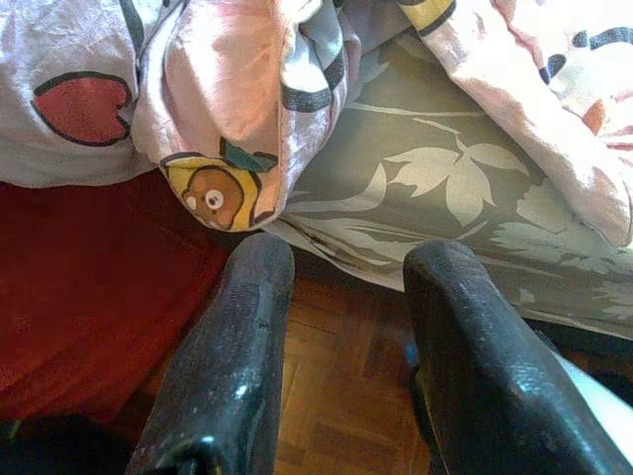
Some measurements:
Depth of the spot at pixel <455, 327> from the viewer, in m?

0.068 meters.

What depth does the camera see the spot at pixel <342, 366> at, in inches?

24.6 inches.

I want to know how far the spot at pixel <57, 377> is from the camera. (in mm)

450 millimeters.

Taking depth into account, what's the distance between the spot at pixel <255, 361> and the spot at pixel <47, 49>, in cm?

26.9 centimeters.

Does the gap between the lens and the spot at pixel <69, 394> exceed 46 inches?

No.

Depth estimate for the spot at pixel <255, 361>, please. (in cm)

5.8 centimeters.

